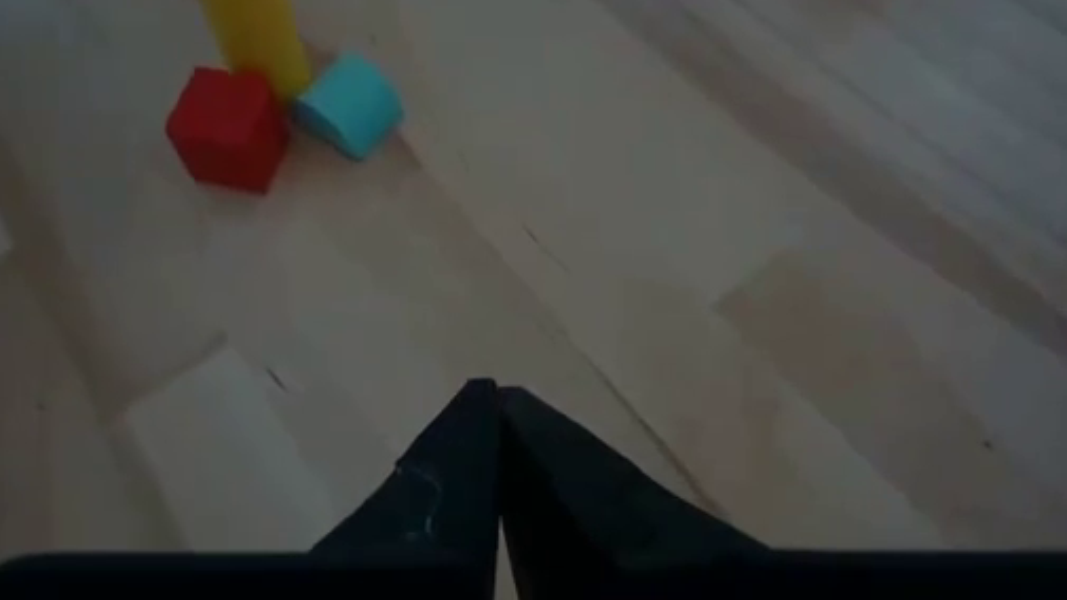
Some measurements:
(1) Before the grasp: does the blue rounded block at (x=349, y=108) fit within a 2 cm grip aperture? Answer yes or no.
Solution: No
